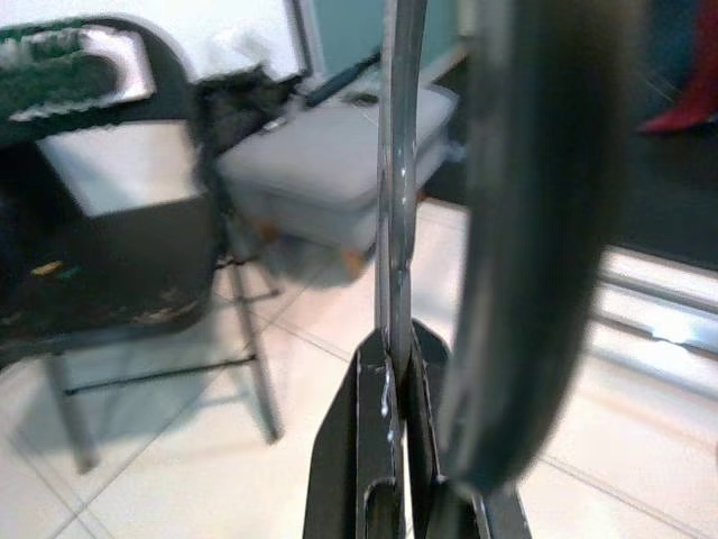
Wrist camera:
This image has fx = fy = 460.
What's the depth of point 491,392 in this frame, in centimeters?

7.6cm

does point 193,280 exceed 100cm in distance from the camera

no

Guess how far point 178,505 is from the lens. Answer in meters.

0.797m

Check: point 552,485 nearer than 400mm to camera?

no

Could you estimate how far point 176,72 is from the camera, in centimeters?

73.9cm

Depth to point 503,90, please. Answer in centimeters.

6.5cm

